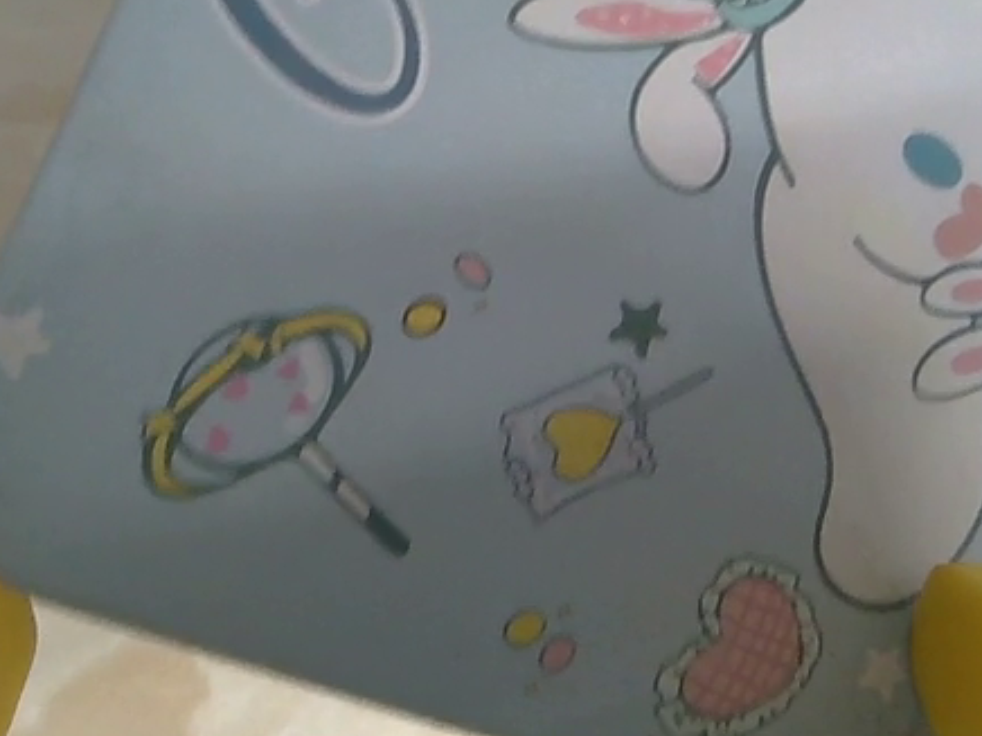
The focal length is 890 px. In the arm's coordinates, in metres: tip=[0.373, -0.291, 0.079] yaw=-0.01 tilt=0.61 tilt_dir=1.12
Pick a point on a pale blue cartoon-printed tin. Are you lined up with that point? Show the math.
Pale blue cartoon-printed tin: at (435, 300)
Where the gripper would land, going straight down: (472, 605)
Gap right in the image ≈ -0.007 m
Gap up in the image ≈ 0.032 m
Image right, in the arm's axes = (cos(yaw), sin(yaw)) = (cos(-0.01), sin(-0.01)) = (1.000, -0.010)
Image up, in the arm's axes = (-sin(yaw), cos(yaw)) = (0.010, 1.000)
Move = gap right × image right + gap up × image up = -0.007 × (1.000, -0.010) + 0.032 × (0.010, 1.000) = (-0.007, 0.032) m
Goal = tip + move = (0.373, -0.291) + (-0.007, 0.032) = (0.366, -0.259) m
Length of the move = √((-0.007)² + 0.032²) = 0.033 m
Lined up (within 0.02 m)? 0.033 ≥ 0.02, so no
